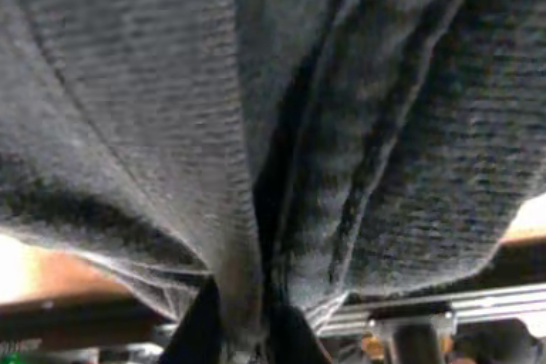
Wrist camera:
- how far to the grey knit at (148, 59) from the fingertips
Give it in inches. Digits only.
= 2.2
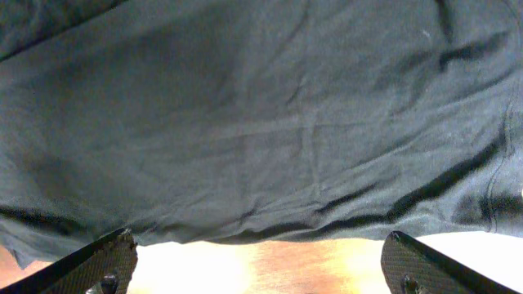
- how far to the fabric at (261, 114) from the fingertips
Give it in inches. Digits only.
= 6.2
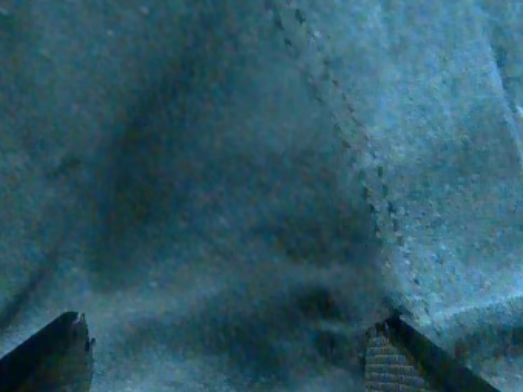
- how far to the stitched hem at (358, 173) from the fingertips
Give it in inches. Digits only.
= 1.6
